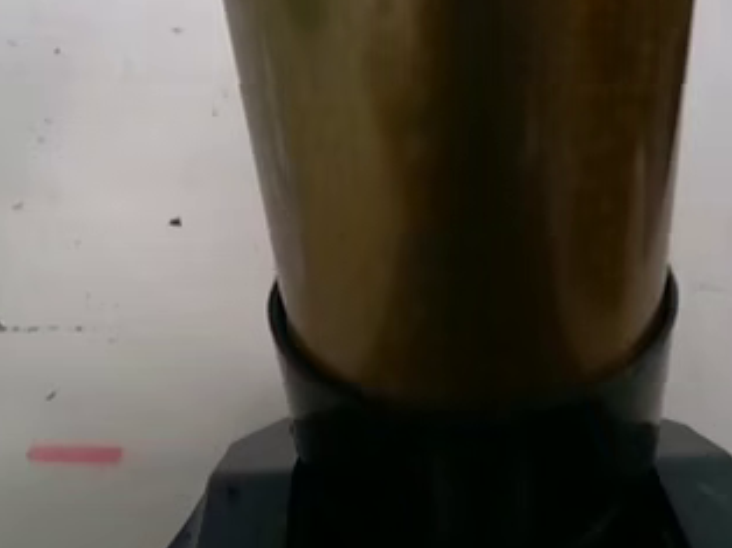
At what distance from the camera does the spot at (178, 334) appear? Roughly 5 in.
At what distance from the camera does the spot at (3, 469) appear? Approximately 4 in.
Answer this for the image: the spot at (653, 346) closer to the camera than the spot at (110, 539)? Yep
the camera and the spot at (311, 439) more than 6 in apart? Nope
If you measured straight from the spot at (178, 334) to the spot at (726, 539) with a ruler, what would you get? Best guess: 3 in.
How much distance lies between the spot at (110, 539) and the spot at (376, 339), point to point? Roughly 2 in in a straight line.
